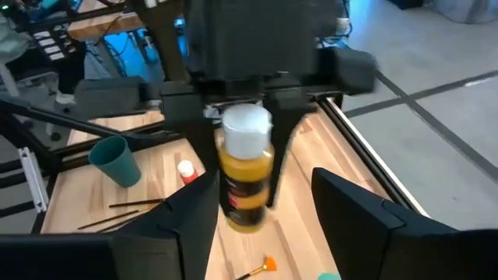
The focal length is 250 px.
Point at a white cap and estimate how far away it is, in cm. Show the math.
Pixel: (246, 120)
Edge pixels: (246, 104), (246, 159)
Apparent size = 159 − 104 = 55 px
Actual size ≈ 3.3 cm
Depth = focal length × actual size ÷ apparent size = 250 × 3.3 ÷ 55 = 15.0 cm
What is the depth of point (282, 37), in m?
0.102
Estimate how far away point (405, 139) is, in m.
1.689
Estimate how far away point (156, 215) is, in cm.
6.5
